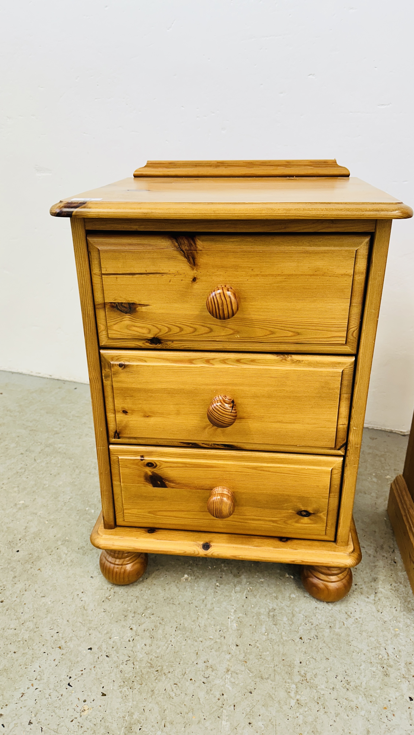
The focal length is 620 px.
Tell me how far into the scene the turned bun foot at (327,582) sits, measured from the camera. Answer in m. Tell me briefly.
Answer:
Around 0.965 m.
What is the longest dimension of the turned bun foot at (327,582), in m? Tell me briefly.
Answer:
Around 0.078 m long.
Give the true size of the middle drawer at (238,396) along its longest axis. Answer in m. Tell me briefly.
Answer:
About 0.347 m, I think.
